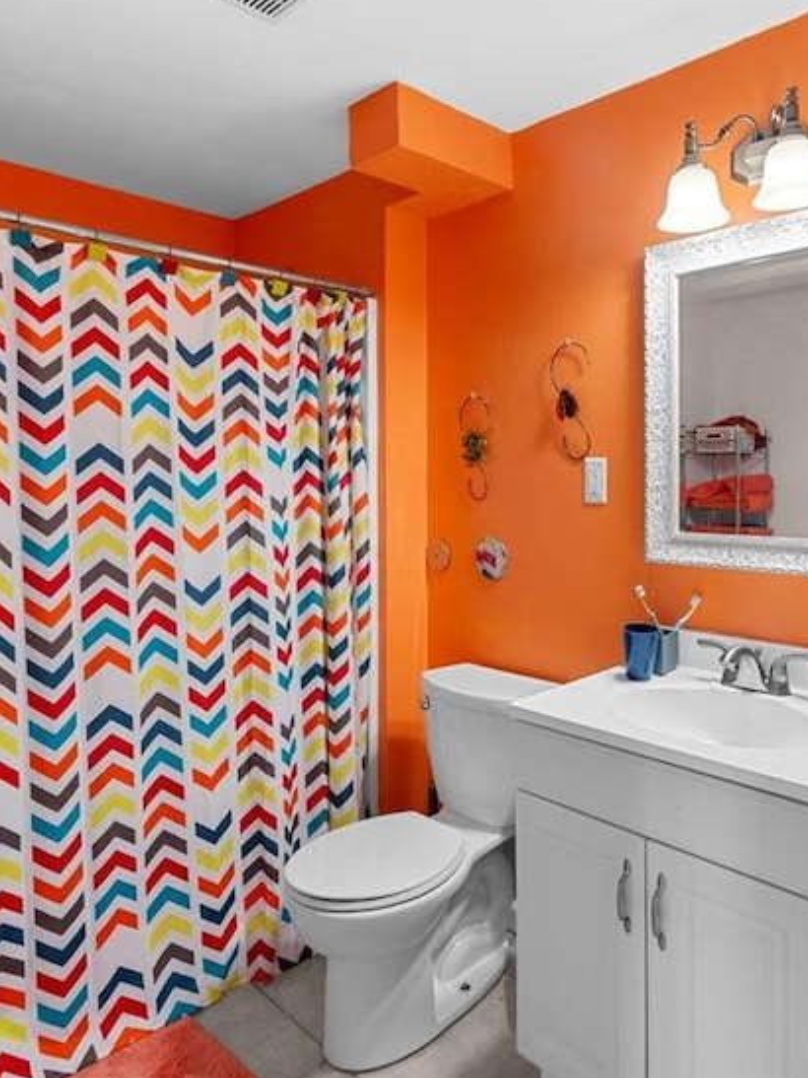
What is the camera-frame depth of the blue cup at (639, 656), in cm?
189.6
